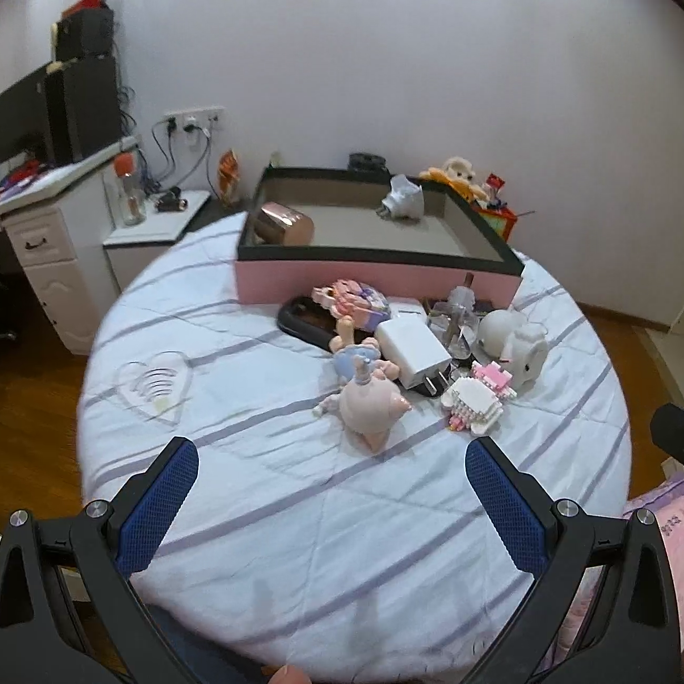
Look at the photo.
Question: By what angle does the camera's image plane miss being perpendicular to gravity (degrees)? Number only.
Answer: 43

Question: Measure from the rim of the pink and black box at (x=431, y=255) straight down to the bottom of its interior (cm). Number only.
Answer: 5.3

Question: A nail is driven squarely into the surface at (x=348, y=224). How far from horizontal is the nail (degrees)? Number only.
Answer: 90

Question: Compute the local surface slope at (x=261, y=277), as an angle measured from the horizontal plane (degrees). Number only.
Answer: 85

